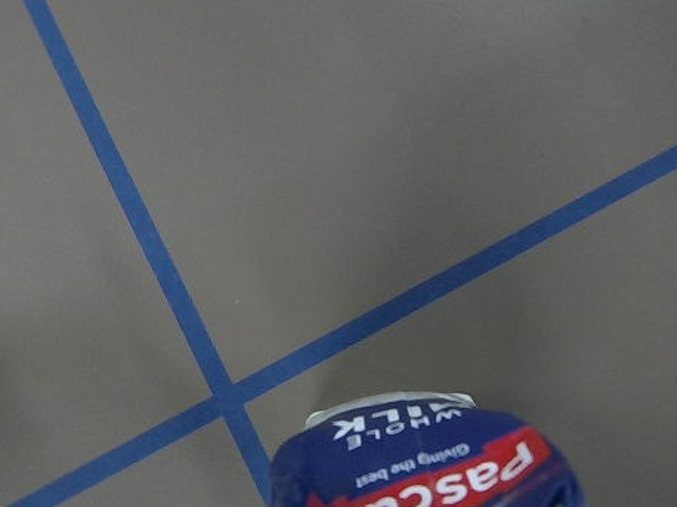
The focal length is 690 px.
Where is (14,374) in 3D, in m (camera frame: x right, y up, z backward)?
(-0.148, -0.055, -0.323)

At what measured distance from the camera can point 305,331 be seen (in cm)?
31.8

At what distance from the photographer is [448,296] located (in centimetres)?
31.6

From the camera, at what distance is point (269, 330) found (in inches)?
12.55

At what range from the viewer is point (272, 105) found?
1.106ft

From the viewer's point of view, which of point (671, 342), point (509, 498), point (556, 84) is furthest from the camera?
point (556, 84)

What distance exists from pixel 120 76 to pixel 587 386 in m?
0.27

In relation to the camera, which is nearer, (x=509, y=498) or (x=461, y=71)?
(x=509, y=498)

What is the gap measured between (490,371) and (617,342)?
0.06 metres

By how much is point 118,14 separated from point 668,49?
27.5cm

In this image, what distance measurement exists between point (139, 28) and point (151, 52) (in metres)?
0.01

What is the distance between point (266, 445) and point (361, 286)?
83 mm

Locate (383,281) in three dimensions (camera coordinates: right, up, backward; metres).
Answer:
(0.021, -0.013, -0.319)

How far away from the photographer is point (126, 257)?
0.33 m

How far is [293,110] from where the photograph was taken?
1.102ft

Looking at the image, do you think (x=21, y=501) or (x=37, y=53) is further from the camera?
(x=37, y=53)

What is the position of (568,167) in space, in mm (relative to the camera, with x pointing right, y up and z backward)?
(110, 41, -323)

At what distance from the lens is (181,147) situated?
33.6 cm

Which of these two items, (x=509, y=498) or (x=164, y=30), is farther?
(x=164, y=30)

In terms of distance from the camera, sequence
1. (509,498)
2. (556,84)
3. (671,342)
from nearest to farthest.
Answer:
(509,498)
(671,342)
(556,84)

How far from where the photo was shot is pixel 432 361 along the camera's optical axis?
31.2 cm

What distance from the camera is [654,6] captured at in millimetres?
334

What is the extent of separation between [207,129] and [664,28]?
231 millimetres
